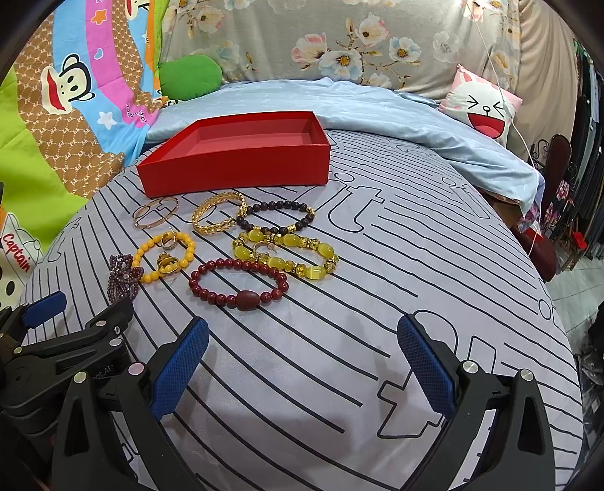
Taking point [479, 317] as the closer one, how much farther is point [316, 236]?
0.066 m

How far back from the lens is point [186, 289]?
0.165 m

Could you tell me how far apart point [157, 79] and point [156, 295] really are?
1.068 m

